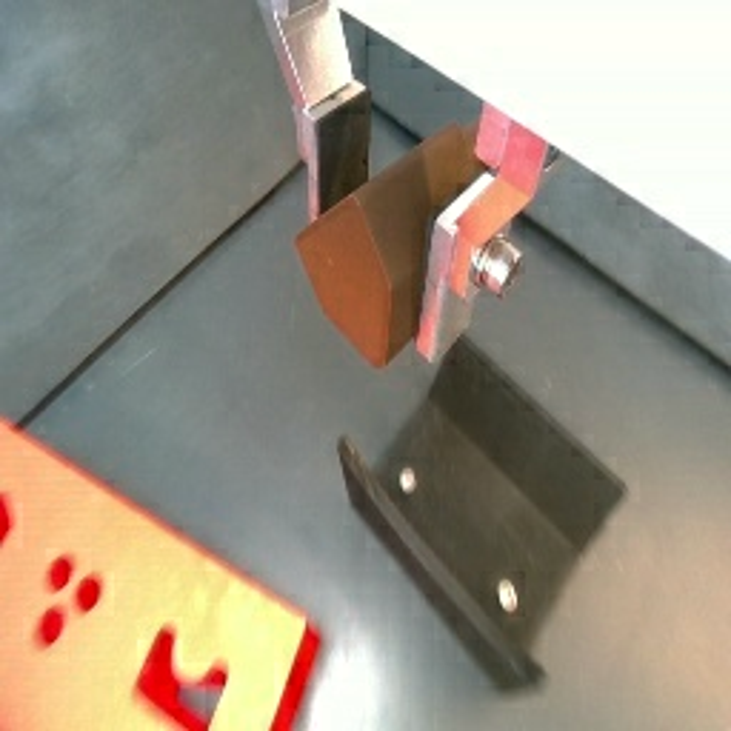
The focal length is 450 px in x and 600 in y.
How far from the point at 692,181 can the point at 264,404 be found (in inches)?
11.47

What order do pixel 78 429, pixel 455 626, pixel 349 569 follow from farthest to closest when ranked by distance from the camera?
1. pixel 78 429
2. pixel 349 569
3. pixel 455 626

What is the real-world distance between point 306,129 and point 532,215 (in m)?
0.278

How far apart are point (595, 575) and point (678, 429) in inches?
3.89

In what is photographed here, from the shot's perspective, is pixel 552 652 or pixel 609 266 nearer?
pixel 552 652

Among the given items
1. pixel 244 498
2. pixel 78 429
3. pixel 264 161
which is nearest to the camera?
pixel 244 498

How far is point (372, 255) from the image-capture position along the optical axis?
0.116 metres

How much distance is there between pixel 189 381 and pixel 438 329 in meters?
0.263

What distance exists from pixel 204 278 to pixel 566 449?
292 mm

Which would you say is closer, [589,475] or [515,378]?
[589,475]

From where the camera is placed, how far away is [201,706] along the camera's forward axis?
9.63 inches

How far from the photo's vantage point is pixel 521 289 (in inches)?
13.64

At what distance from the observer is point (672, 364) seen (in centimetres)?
31.1

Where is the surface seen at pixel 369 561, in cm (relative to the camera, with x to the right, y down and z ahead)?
(0.8, 9.0, 27.7)

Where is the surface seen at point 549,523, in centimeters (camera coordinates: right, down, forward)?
(11.7, 7.1, 27.0)

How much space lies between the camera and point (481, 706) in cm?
24.3

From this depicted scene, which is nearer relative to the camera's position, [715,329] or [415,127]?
[715,329]

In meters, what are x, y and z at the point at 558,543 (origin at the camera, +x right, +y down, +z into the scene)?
(0.120, 0.079, 0.265)

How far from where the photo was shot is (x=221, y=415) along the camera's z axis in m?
0.325

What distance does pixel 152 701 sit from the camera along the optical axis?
0.717ft

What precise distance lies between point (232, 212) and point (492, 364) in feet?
0.790

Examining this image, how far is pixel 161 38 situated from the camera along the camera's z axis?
347mm

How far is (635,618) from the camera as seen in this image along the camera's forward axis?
25.3 centimetres
